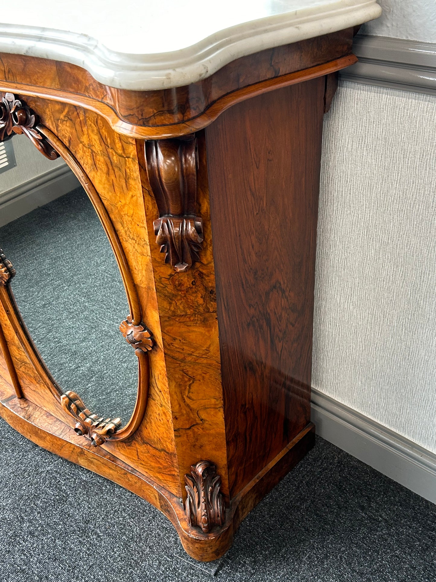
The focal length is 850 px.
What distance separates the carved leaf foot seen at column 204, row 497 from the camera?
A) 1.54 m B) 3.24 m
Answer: A) 1.54 m
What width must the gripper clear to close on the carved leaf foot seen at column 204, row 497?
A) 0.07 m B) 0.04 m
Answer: A) 0.07 m
